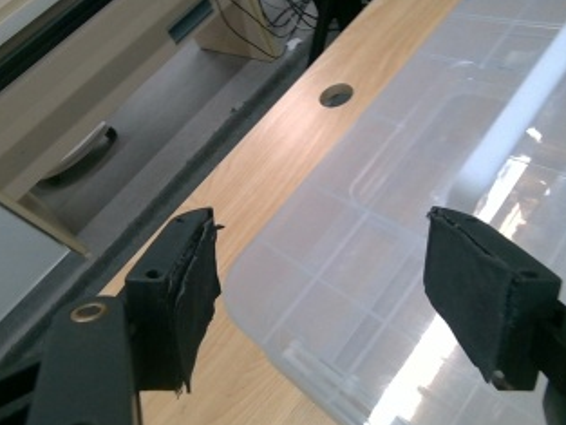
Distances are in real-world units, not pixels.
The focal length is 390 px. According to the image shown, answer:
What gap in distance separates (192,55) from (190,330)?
2196mm

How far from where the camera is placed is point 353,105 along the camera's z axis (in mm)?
530

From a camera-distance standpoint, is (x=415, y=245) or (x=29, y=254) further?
(x=29, y=254)

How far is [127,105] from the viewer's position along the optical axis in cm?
199.5

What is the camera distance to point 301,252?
0.42m

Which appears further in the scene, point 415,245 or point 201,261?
point 415,245

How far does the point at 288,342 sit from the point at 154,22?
1.32 meters

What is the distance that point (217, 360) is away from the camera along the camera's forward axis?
1.273 ft

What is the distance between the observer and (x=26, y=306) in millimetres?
1348

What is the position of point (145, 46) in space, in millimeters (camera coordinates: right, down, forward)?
(-478, -579, 1350)

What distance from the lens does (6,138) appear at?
115.9 centimetres

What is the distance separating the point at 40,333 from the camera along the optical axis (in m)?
1.32

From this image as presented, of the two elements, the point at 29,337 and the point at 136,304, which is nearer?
the point at 136,304

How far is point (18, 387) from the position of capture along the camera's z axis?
0.199ft

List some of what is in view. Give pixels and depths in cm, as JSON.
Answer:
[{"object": "box", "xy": [483, 178], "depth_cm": 15.2}]

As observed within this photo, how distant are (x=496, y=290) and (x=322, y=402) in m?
0.30

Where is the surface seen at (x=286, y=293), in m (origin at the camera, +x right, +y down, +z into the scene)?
(0.004, 0.083, 0.400)
